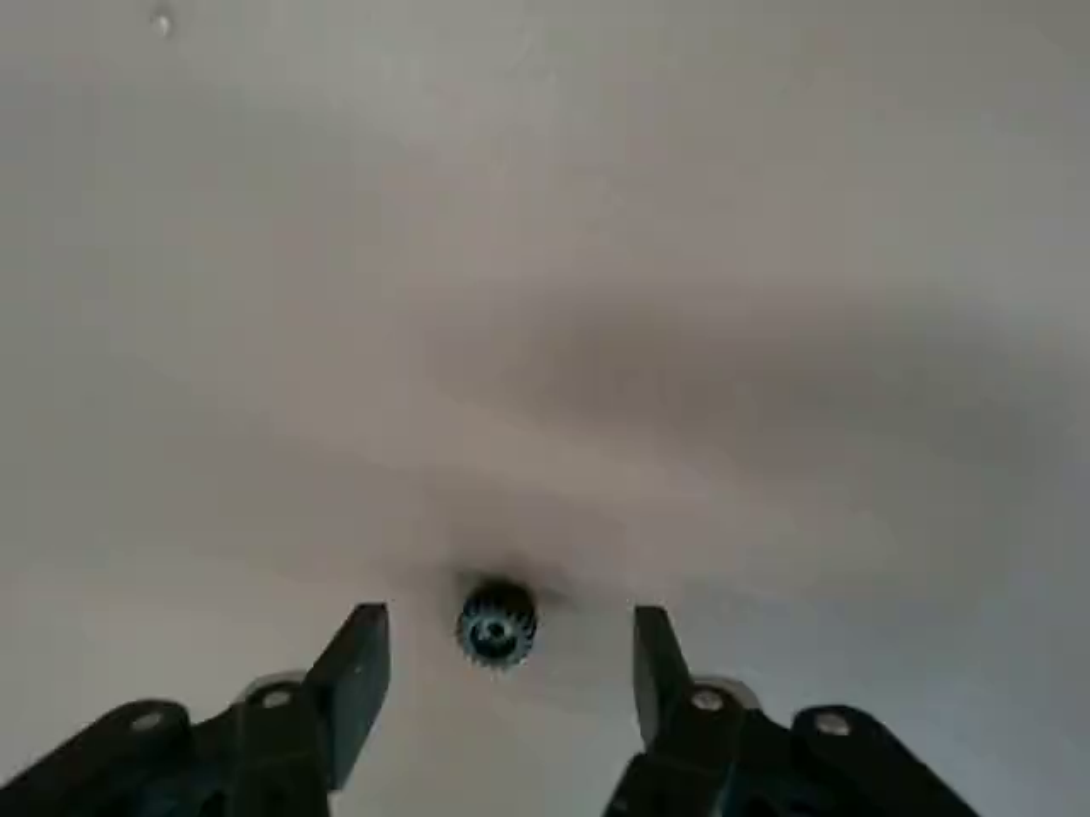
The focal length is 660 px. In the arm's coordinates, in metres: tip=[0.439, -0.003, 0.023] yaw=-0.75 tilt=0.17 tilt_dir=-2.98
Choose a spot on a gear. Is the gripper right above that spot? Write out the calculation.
Gear: at (498, 622)
Where the gripper would land: (532, 567)
Gap right in the picture ≈ -0.008 m
Gap up in the picture ≈ -0.012 m
Picture right, in the arm's axes = (cos(yaw), sin(yaw)) = (cos(-0.75), sin(-0.75)) = (0.732, -0.682)
Picture up, in the arm's axes = (-sin(yaw), cos(yaw)) = (0.682, 0.732)
Move = gap right × picture right + gap up × picture up = -0.008 × (0.732, -0.682) + (-0.012) × (0.682, 0.732) = (-0.014, -0.003) m
Goal = tip + move = (0.439, -0.003) + (-0.014, -0.003) = (0.425, -0.006) m
Length of the move = √((-0.014)² + (-0.003)²) = 0.014 m
Lined up (within 0.02 m)? 0.014 < 0.02, so yes
